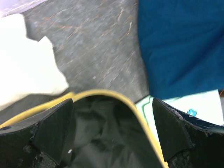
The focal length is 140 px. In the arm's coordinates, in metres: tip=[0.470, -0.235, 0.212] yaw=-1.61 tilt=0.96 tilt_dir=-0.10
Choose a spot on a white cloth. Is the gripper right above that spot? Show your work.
White cloth: at (24, 63)
Spot straight below the gripper: (107, 98)
Gap right in the picture ≈ -0.179 m
Gap up in the picture ≈ 0.077 m
Picture right, in the arm's axes = (cos(yaw), sin(yaw)) = (cos(-1.61), sin(-1.61)) = (-0.039, -0.999)
Picture up, in the arm's axes = (-sin(yaw), cos(yaw)) = (0.999, -0.039)
Move = gap right · picture right + gap up · picture up = -0.179 · (-0.039, -0.999) + 0.077 · (0.999, -0.039) = (0.084, 0.176) m
Target = tip + move = (0.470, -0.235) + (0.084, 0.176) = (0.554, -0.059) m
Distance to move = √(0.084² + 0.176²) = 0.195 m
Lined up (within 0.02 m)? 0.195 ≥ 0.02, so no
